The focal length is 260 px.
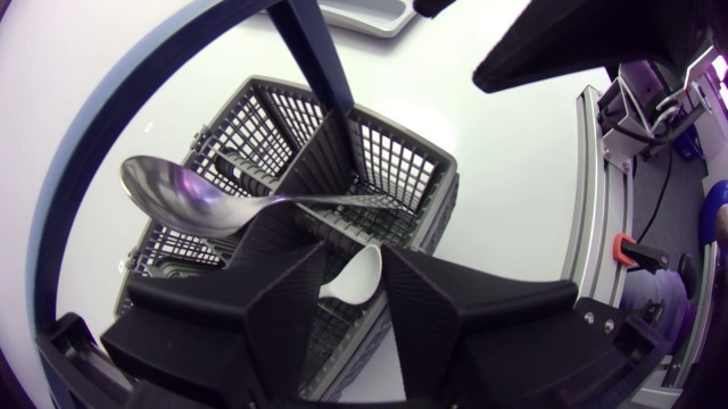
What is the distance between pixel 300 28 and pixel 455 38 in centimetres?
32.7

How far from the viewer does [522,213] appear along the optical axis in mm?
220

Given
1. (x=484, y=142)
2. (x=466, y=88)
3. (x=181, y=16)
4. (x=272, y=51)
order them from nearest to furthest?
1. (x=181, y=16)
2. (x=484, y=142)
3. (x=466, y=88)
4. (x=272, y=51)

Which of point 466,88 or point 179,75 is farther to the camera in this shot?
point 179,75

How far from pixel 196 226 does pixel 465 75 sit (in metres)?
0.32

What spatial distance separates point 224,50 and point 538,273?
0.55 metres

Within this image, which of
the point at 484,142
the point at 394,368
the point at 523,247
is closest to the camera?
the point at 394,368

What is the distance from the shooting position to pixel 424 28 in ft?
1.05

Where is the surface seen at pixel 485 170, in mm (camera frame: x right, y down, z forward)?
(135, -15, 240)

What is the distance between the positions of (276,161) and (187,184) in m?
0.15

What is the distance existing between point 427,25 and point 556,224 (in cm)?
32.3

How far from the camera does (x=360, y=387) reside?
0.18 meters

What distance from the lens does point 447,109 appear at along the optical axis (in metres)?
0.27

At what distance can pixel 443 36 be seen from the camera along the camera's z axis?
312 millimetres

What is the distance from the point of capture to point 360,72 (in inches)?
11.88

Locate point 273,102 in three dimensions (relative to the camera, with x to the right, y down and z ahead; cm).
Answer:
(-5.8, -6.0, 17.4)

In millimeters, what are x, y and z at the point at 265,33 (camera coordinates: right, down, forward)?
(-148, -257, 364)

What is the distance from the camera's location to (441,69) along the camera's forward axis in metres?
0.29

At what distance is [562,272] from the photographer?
0.623ft

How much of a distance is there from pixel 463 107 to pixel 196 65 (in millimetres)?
442

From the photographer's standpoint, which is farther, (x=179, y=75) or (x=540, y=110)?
(x=179, y=75)

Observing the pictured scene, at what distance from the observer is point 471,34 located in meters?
0.31

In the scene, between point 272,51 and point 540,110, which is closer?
point 540,110
